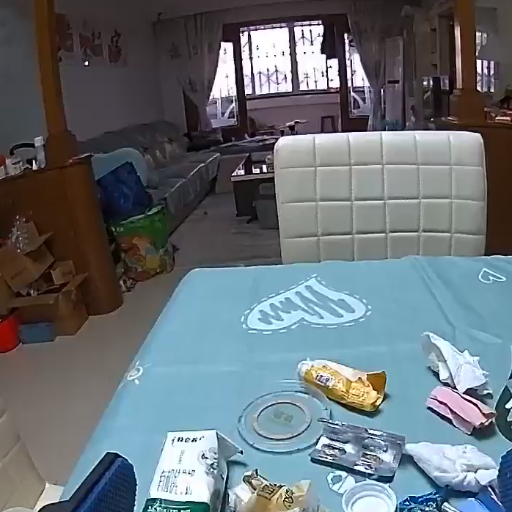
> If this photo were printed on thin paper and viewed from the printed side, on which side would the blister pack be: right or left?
right
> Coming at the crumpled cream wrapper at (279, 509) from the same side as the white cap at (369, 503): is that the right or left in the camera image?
right
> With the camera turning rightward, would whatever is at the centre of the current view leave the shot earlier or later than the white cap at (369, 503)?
earlier
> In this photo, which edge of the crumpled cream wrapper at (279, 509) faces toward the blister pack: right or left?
right
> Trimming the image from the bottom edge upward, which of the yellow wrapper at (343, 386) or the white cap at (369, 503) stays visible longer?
the yellow wrapper
